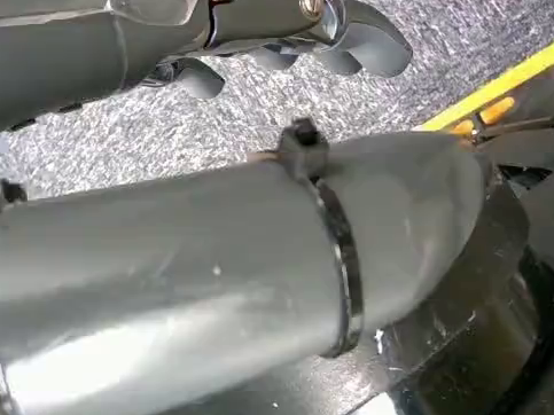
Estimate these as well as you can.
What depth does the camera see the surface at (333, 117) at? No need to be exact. roughly 632 mm
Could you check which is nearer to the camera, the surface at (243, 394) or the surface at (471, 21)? the surface at (243, 394)
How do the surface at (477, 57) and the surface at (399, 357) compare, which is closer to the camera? the surface at (399, 357)
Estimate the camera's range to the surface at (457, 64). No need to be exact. roughly 545 mm
